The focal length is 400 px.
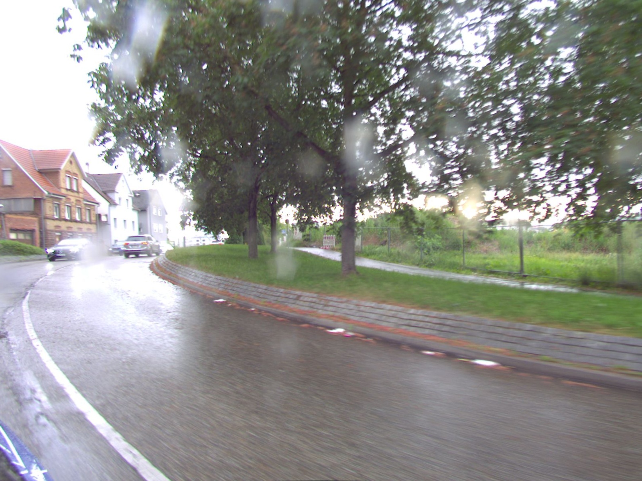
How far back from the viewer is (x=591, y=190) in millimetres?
8707

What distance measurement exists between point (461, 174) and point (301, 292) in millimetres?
4211

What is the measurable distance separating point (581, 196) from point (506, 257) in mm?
12545

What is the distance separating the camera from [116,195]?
51.1m

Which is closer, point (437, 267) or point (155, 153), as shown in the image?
point (155, 153)

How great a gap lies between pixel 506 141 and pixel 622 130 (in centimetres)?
270

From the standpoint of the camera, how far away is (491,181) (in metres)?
6.61

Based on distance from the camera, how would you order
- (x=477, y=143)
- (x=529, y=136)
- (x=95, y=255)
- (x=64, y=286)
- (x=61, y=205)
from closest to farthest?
(x=477, y=143) → (x=529, y=136) → (x=64, y=286) → (x=95, y=255) → (x=61, y=205)

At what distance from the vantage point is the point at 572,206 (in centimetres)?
868

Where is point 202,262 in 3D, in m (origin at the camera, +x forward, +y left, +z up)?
(15.23, 4.50, -0.83)

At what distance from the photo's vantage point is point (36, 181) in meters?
36.3

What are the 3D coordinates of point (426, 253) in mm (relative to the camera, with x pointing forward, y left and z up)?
(23070, -6101, -753)

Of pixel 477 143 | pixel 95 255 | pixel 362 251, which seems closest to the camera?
pixel 477 143

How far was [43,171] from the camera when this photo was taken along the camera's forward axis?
127ft

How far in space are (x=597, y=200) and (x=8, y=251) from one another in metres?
32.6

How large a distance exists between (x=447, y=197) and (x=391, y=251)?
16.9 m

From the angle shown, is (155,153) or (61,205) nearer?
(155,153)

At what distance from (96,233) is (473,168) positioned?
46873 mm

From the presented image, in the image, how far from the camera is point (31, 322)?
747 cm

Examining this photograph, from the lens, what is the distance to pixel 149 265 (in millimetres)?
20587

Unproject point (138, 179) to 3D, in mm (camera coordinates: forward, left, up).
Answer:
(20282, 9218, 2986)

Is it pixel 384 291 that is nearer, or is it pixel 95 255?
pixel 384 291

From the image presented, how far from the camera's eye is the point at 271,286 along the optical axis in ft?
31.0
